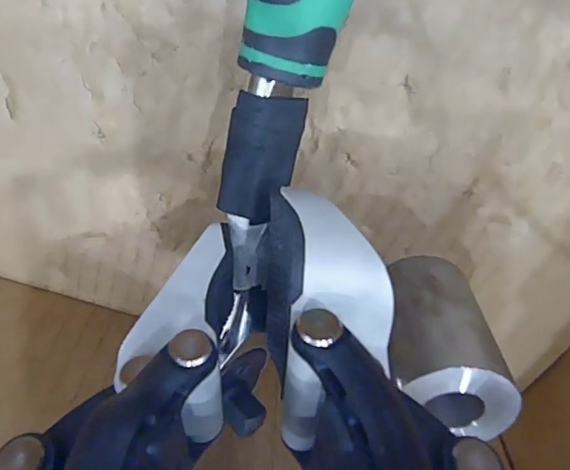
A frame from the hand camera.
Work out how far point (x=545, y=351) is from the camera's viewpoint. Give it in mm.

That's 207 mm.

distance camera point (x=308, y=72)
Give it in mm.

Looks like 114 mm.

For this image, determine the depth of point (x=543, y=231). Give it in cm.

I'd say 17 cm.

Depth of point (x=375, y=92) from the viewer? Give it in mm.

Looks like 143 mm.

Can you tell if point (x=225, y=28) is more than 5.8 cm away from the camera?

Yes

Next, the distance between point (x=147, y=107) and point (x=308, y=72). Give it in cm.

Just about 7 cm.

